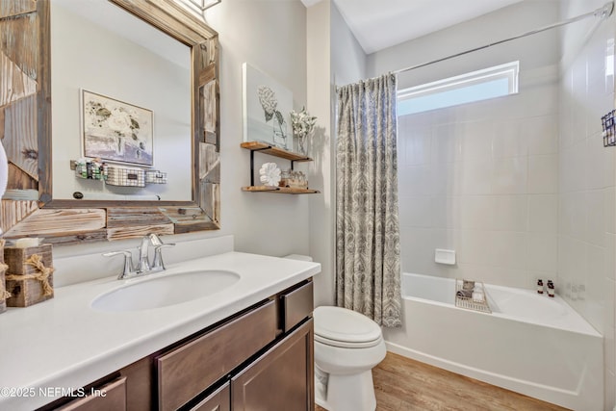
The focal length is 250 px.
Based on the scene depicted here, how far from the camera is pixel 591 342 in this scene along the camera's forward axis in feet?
4.33

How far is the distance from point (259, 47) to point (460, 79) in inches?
73.8

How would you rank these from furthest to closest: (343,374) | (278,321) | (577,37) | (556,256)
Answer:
1. (556,256)
2. (577,37)
3. (343,374)
4. (278,321)

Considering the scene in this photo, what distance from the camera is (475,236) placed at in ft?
7.16

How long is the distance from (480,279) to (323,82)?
2143mm

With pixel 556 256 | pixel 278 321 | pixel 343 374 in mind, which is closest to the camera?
pixel 278 321

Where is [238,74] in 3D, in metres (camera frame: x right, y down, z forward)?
(-0.40, -0.75, 1.41)

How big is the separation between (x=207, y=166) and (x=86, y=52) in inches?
22.1

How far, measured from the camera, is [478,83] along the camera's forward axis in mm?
2232

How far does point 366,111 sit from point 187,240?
1541 millimetres

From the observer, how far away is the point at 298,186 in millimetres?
1650

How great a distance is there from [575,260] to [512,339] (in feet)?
2.26

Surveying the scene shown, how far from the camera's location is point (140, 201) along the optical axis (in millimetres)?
969

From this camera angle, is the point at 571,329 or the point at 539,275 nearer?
the point at 571,329

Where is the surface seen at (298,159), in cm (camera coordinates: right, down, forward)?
(-7, -34, 181)

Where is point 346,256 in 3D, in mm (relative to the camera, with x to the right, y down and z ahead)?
(297, 398, 1925)

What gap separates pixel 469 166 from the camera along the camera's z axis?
2.20m

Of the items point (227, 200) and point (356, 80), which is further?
point (356, 80)

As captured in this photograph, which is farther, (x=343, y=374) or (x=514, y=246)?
(x=514, y=246)

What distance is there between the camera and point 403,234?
2527mm

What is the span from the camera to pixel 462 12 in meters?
2.09

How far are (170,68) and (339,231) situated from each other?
1.46 meters

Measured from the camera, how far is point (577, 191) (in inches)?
62.5
